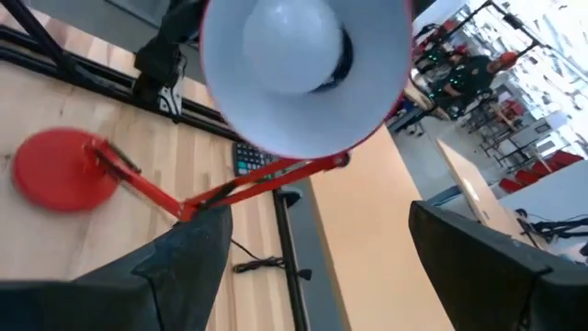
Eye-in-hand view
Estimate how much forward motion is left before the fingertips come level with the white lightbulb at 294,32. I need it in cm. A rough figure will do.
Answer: approx. 9 centimeters
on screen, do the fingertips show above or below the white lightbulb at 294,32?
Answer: below
